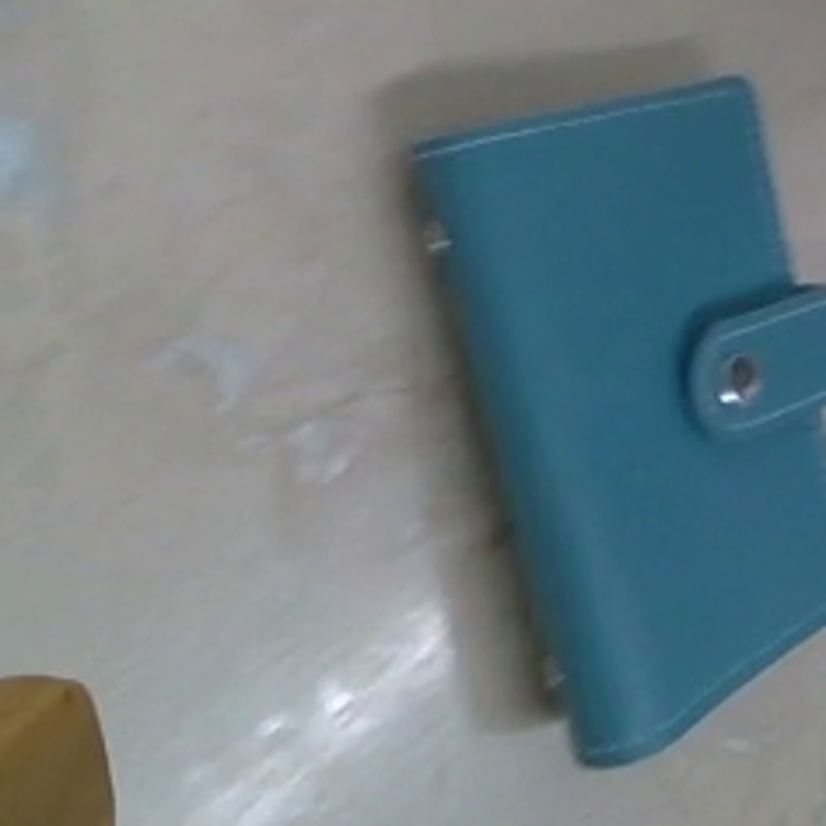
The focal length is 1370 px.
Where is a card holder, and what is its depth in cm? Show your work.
Pixel: (642, 411)
Edge pixels: (582, 109), (745, 685)
Size in pixels = √((745 − 582)² + (685 − 109)²) = 599 px
Real size ≈ 10.3 cm
Distance from the camera = focal length × real size / size in pixels = 1370 × 10.3 / 599 = 23.6 cm
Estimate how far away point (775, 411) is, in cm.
24.5
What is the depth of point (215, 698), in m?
0.20
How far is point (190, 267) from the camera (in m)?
0.20
